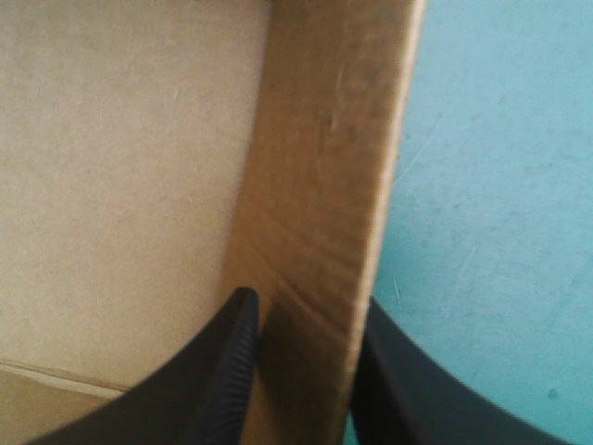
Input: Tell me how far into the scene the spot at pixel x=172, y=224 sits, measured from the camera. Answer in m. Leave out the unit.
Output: 0.193
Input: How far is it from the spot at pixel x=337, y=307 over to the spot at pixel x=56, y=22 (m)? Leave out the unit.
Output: 0.171
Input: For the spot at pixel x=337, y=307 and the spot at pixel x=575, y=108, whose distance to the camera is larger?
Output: spot at pixel x=575, y=108
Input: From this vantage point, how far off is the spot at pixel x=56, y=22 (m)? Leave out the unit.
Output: 0.190
